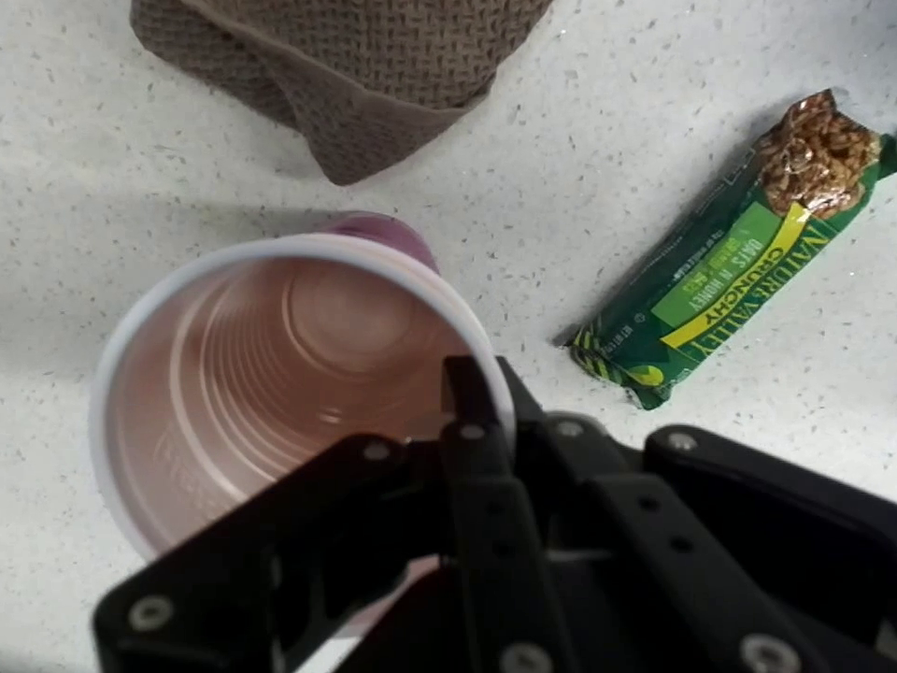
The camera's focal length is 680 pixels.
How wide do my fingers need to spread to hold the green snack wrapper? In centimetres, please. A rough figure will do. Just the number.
4
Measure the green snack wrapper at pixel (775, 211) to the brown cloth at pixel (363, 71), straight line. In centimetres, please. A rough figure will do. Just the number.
15
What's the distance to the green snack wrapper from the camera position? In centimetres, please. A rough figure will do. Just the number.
24
